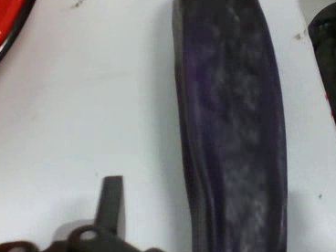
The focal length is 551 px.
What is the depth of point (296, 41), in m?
0.28
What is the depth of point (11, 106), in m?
0.26
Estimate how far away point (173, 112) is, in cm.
26.4
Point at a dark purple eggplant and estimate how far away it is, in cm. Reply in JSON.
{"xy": [235, 134], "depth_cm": 22.6}
